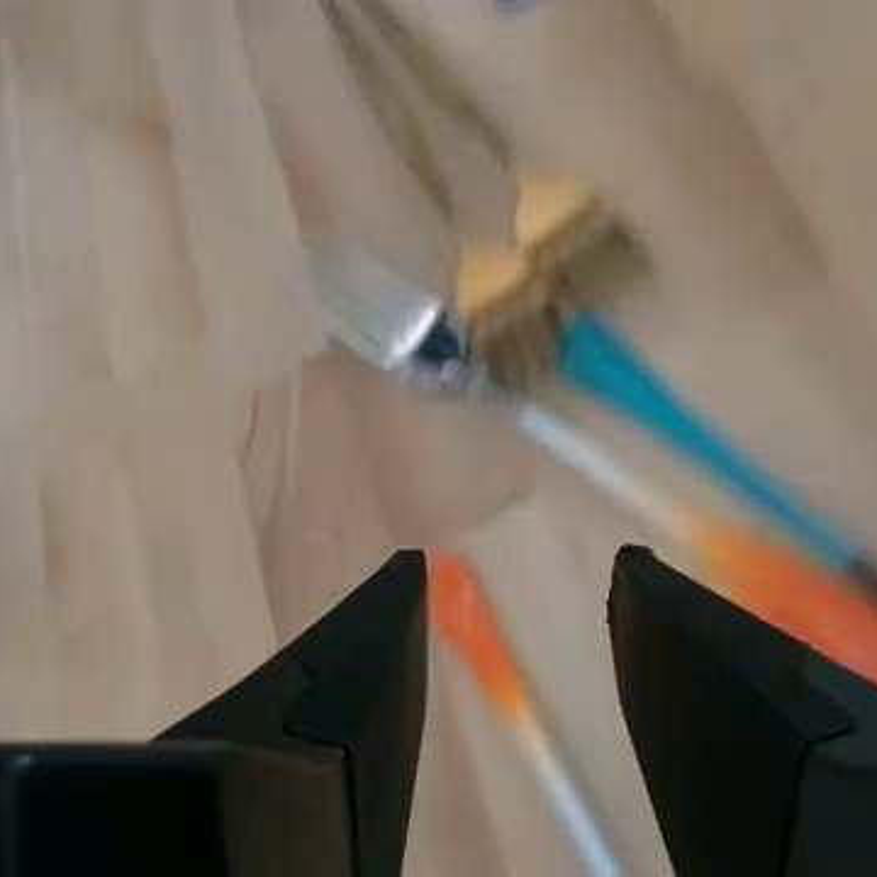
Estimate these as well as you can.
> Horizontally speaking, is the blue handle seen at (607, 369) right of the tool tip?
yes
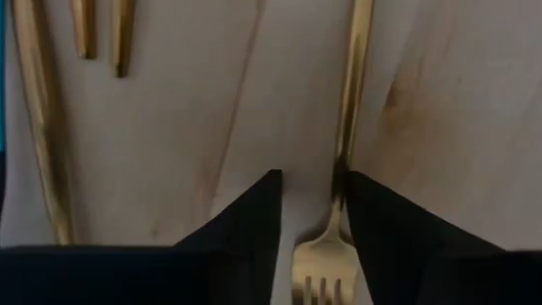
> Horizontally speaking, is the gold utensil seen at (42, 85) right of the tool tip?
no
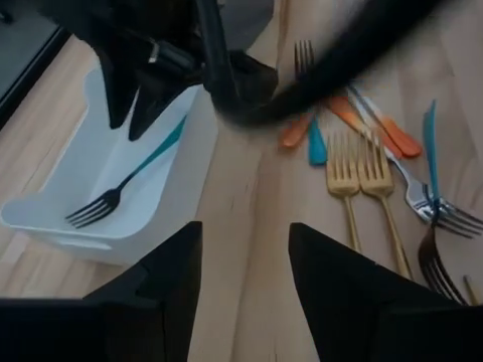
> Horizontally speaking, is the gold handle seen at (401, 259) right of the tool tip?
yes
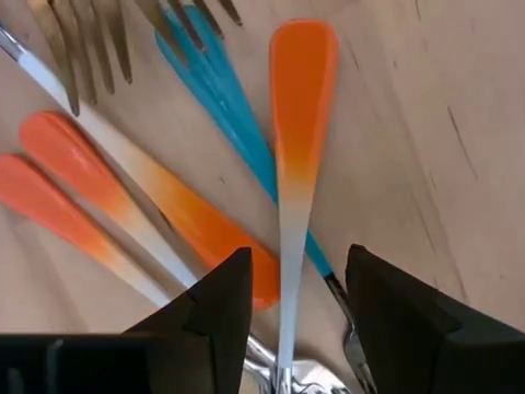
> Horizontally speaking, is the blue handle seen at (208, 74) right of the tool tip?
no
